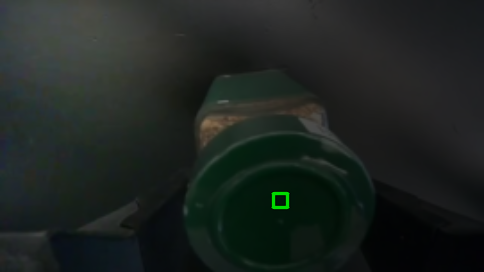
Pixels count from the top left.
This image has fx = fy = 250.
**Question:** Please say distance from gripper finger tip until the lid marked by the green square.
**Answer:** Approx. 4.6 centimeters.

